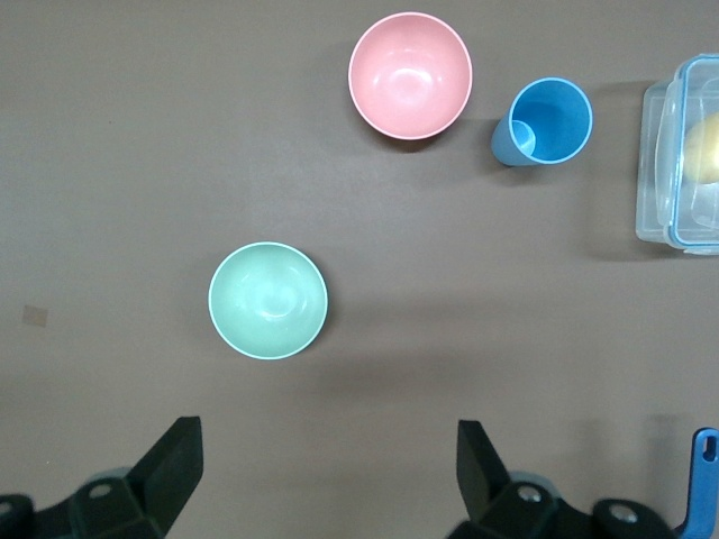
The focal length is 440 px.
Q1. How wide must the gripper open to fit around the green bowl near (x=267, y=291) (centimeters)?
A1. ~13.6 cm

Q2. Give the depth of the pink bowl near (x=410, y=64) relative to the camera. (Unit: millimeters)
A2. ~508 mm

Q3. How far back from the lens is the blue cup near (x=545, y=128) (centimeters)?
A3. ~50.0 cm

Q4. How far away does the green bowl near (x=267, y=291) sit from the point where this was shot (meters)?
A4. ~0.535 m

